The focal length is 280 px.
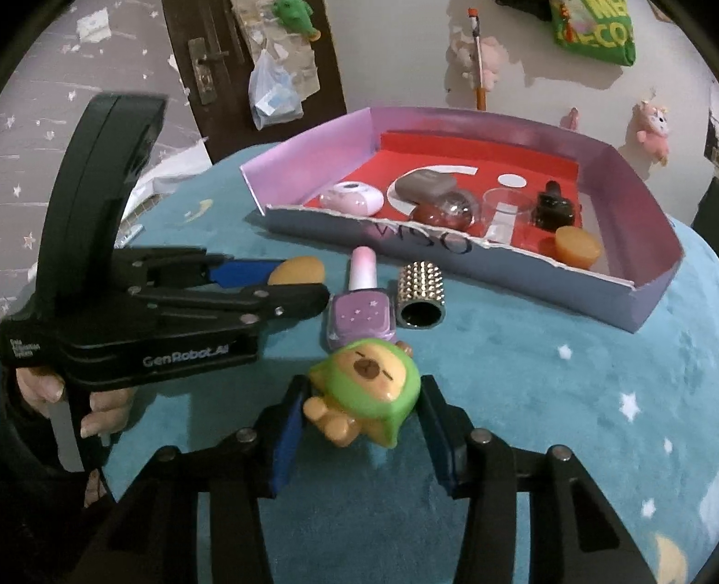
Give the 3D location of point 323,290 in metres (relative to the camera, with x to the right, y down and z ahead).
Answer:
(-0.021, -0.001, 0.161)

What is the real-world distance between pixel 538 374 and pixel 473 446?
0.076 meters

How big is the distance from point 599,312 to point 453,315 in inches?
3.74

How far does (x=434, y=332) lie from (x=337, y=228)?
9.6cm

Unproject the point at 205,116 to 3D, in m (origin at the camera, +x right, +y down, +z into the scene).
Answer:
(-0.487, -0.568, 0.671)

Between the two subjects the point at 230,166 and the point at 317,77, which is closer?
the point at 230,166

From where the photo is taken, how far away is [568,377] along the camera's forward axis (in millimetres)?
112

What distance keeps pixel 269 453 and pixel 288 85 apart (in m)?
1.061

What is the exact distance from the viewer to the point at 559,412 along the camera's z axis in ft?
0.333

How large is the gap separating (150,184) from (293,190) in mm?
590

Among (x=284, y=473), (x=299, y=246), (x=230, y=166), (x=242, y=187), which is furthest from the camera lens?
(x=230, y=166)

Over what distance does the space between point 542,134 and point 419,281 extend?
10.30 inches

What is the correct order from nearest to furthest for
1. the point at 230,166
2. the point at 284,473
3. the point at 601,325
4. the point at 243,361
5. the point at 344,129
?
the point at 284,473
the point at 243,361
the point at 601,325
the point at 344,129
the point at 230,166

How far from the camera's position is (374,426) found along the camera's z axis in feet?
0.315

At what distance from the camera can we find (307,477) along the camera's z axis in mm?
105

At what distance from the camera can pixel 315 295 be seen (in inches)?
6.10

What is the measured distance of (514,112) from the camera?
33.45 inches

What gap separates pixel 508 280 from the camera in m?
0.151

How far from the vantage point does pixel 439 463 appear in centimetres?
7.5

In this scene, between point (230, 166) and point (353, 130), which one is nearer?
point (353, 130)

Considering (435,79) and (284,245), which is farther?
(435,79)

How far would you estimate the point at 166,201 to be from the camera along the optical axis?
1.497 ft

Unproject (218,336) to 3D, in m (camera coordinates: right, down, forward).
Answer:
(-0.048, 0.015, 0.087)
